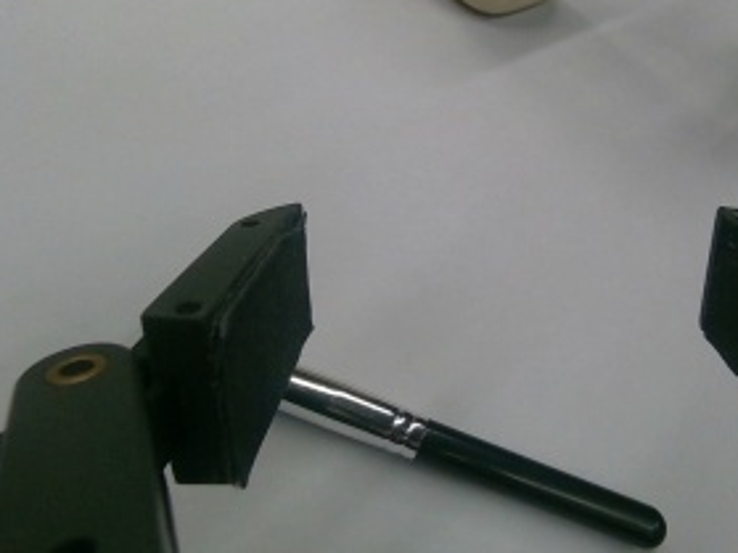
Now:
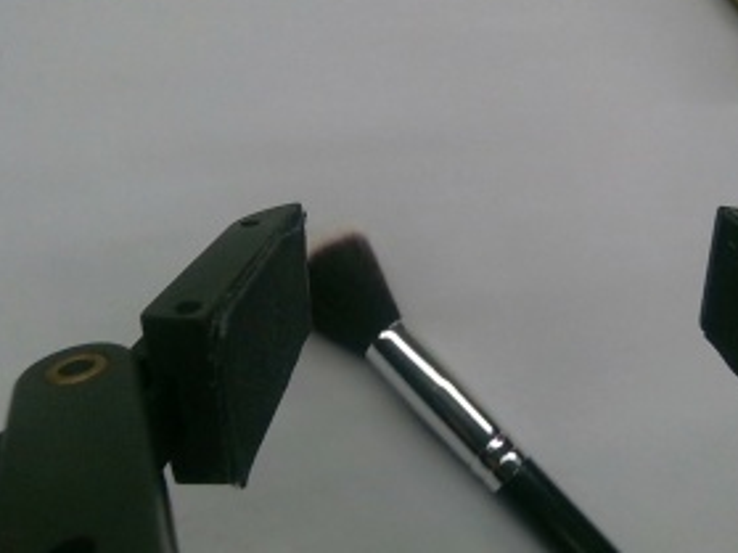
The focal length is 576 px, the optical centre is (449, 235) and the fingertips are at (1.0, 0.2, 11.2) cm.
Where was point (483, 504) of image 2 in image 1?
[407, 474]
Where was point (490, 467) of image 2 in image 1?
[400, 441]
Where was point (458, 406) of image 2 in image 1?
[349, 402]
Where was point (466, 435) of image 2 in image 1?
[366, 423]
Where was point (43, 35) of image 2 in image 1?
out of view
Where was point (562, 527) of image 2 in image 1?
[499, 469]
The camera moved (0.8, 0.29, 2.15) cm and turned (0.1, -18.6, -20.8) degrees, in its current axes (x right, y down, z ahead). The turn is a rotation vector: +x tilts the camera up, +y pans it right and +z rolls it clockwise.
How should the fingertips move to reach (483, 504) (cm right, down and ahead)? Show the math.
Match in image 1: (407, 474)
Lens distortion: small
Without the rotation = (407, 474) rotated by (-0.1, 18.6, 20.8) degrees = (508, 480)
Disparity in x = 508 - 483 = 25 px
Pixels from centre = 508 - 449 = 59 px
Depth = (focal length * move right - pixels from centre * move ahead) / disparity = (576 * 0.8 - 59 * 2.15) / 25 = (460.8 - 126.85) / 25 = 333.95 / 25 = 13.4 cm
Right of the camera = (x - centre x) * depth / focal length = (483 - 449) * 13.4 / 576 = 0.8 cm
Down from the camera = (y - centre y) * depth / focal length = (504 - 235) * 13.4 / 576 = 6.3 cm
From the fingertips = (right, down, depth) - fingertips = (0.8, 6.3, 13.4) - (1.0, 0.2, 11.2) = (-0.2, 6.1, 2.2) cm
Between the fingers? no
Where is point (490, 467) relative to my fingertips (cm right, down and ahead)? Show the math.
Match in image 1: (400, 441)
Lens distortion: small
Without the rotation = (400, 441) rotated by (-0.1, 18.6, 20.8) degrees = (514, 446)
Disparity in x = 514 - 490 = 24 px
Pixels from centre = 514 - 449 = 65 px
Depth = (focal length * move right - pixels from centre * move ahead) / disparity = (576 * 0.8 - 65 * 2.15) / 24 = (460.8 - 139.75) / 24 = 321.05 / 24 = 13.4 cm
Right of the camera = (x - centre x) * depth / focal length = (490 - 449) * 13.4 / 576 = 1.0 cm
Down from the camera = (y - centre y) * depth / focal length = (467 - 235) * 13.4 / 576 = 5.4 cm
From the fingertips = (right, down, depth) - fingertips = (1.0, 5.4, 13.4) - (1.0, 0.2, 11.2) = (0.0, 5.2, 2.2) cm
Between the fingers? no
